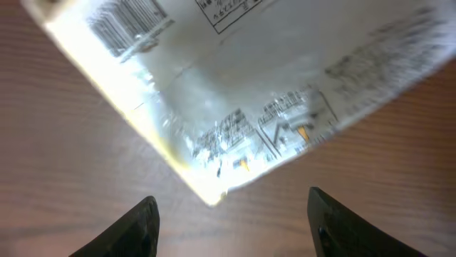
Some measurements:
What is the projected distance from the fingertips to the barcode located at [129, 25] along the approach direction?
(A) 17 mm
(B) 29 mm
A
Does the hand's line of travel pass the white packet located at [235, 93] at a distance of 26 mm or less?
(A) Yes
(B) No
B
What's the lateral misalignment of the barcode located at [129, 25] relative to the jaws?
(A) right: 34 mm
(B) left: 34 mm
B
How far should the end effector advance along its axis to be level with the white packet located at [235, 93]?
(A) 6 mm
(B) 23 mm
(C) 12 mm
B
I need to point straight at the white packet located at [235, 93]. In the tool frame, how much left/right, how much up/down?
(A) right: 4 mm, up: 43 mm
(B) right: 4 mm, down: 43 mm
A
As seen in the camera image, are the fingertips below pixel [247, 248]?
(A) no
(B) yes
A
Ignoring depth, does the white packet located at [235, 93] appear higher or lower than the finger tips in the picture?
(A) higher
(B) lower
A
